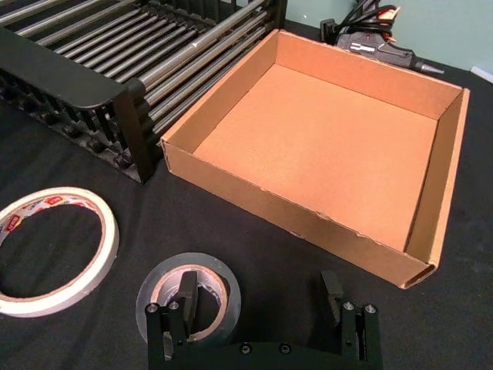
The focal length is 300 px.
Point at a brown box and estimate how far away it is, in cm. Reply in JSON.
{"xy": [329, 142], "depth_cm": 28.2}
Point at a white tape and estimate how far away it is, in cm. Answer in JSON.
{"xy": [48, 304], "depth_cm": 17.9}
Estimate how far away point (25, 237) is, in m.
0.215
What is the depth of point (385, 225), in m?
0.233
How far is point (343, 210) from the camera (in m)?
0.239
